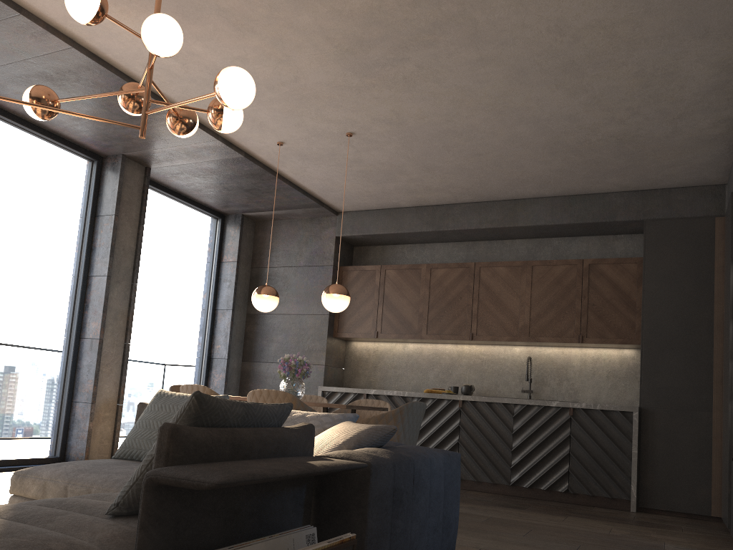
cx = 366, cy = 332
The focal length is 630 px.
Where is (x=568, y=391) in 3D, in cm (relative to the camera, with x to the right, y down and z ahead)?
(213, 61, 666)

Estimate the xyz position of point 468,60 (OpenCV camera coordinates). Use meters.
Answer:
(0.67, -1.78, 4.12)

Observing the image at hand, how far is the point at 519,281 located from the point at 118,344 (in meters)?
4.12

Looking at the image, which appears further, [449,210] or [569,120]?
[449,210]

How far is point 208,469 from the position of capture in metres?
1.68

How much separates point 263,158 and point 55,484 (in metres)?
3.96

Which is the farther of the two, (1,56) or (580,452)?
(580,452)

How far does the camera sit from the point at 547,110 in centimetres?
471

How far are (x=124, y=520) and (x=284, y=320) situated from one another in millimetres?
5848

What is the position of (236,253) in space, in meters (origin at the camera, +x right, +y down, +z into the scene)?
(-1.60, -0.98, 7.77)

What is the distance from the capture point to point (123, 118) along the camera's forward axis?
5.30m

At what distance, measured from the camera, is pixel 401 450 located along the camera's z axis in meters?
2.77

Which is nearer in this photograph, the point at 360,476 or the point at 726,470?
the point at 360,476

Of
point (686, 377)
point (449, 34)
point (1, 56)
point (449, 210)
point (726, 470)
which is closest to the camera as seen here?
point (449, 34)

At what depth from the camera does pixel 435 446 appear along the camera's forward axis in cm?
659

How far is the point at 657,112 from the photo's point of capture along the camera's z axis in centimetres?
462

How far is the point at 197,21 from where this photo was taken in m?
3.91

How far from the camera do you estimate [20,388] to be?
5524 millimetres

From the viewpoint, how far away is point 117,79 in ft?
15.2

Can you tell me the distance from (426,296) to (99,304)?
340cm

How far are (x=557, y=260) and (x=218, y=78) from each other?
4.56 m

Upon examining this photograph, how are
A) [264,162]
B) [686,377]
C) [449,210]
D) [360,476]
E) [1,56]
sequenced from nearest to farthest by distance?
[360,476]
[1,56]
[686,377]
[264,162]
[449,210]

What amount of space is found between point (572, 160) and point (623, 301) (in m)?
1.55
